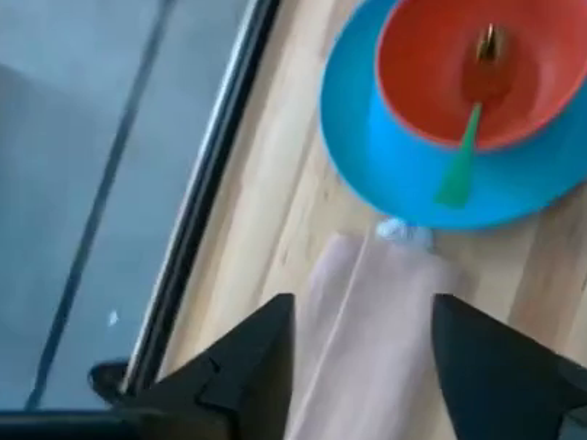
the spot at pixel (536, 288) or the spot at pixel (128, 55) in front: the spot at pixel (536, 288)
the spot at pixel (464, 45) or the spot at pixel (105, 295) in front: the spot at pixel (464, 45)
the spot at pixel (400, 98) or the spot at pixel (212, 238) in front: the spot at pixel (400, 98)
measured distance the spot at pixel (212, 238) to the spot at pixel (464, 45): 31.4 cm
the spot at pixel (497, 315) range from camera: 35.9 cm
